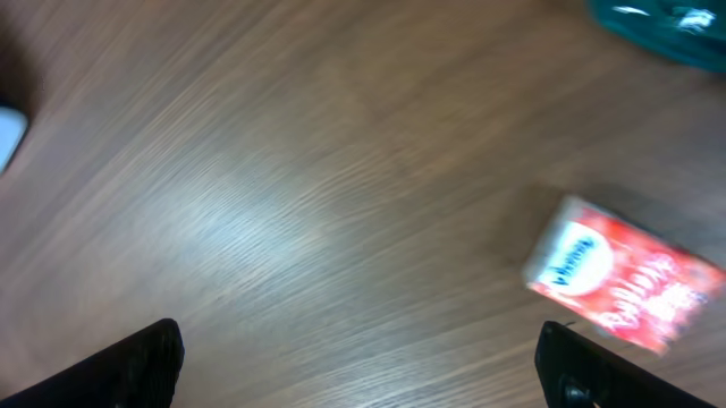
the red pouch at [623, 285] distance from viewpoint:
0.175 m
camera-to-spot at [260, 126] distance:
0.259 m
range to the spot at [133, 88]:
0.287 m
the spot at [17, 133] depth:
0.322 m
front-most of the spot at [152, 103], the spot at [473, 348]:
The spot at [473, 348]
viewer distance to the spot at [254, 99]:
0.256 m
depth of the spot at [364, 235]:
0.249 m
